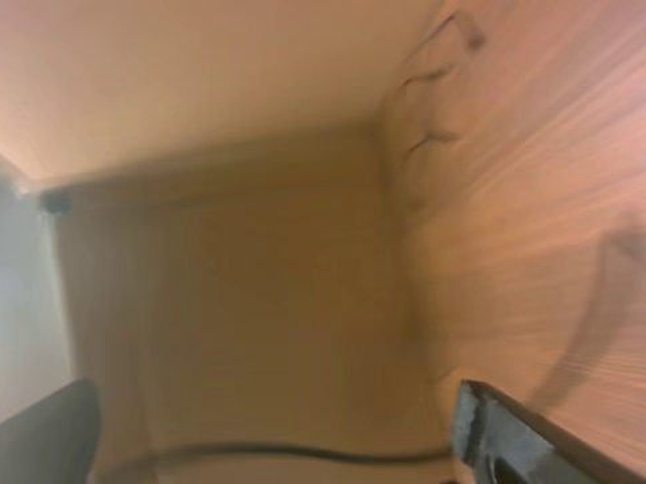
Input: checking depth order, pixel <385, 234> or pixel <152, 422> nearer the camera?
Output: Pixel <152, 422>
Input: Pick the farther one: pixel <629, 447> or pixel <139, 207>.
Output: Pixel <139, 207>
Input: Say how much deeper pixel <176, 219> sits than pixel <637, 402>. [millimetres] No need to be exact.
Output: 487 millimetres
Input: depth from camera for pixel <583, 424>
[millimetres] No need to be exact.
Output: 538 millimetres
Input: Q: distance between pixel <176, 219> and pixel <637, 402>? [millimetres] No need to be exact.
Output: 827 millimetres
